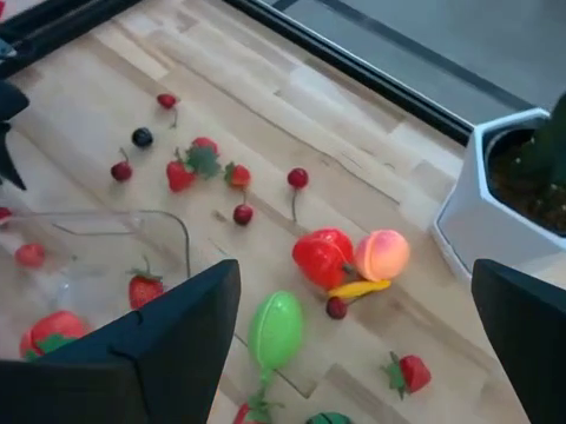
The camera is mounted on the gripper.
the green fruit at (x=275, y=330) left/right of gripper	left
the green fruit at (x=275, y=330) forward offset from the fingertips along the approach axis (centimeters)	18.8
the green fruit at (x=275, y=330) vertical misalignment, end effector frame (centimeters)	16.8 down
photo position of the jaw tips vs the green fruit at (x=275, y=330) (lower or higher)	higher
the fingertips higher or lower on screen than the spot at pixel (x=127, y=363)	higher
